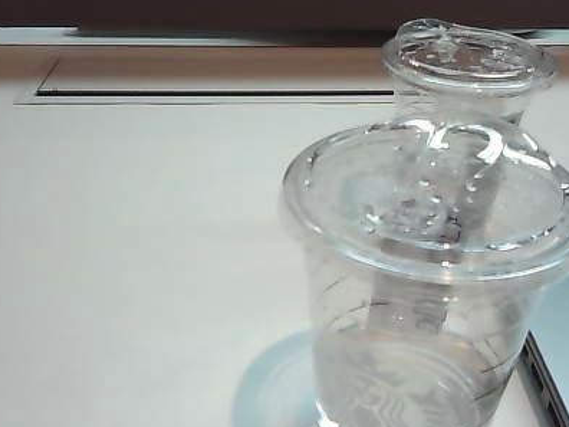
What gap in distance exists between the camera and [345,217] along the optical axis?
18.8 centimetres

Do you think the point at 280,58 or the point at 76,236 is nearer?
the point at 76,236

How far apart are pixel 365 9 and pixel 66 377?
520 mm

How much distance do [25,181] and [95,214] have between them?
0.074 meters

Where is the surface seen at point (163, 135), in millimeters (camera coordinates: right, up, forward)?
(-98, 63, 533)

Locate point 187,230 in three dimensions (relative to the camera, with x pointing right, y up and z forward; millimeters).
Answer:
(-61, -11, 416)

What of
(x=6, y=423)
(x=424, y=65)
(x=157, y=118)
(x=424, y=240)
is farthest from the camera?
(x=157, y=118)

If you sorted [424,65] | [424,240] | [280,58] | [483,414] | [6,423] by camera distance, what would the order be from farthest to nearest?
[280,58] > [424,65] > [6,423] > [483,414] > [424,240]

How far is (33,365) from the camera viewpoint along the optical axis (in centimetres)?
31.6

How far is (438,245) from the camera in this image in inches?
7.02

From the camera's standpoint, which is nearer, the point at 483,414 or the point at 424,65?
the point at 483,414

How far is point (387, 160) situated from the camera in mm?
211

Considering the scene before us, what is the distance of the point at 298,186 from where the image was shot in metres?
0.198

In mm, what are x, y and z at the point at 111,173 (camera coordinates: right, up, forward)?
(-125, 29, 480)

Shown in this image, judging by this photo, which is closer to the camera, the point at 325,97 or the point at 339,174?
the point at 339,174

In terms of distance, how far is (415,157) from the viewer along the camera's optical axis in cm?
21.3

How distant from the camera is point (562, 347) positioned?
29.2 centimetres

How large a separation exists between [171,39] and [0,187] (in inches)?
12.58

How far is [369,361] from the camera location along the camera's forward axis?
7.92 inches

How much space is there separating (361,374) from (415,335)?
0.027 m

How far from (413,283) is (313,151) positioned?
59 mm

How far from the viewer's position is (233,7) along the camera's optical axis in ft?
2.252

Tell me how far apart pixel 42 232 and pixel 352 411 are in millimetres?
268
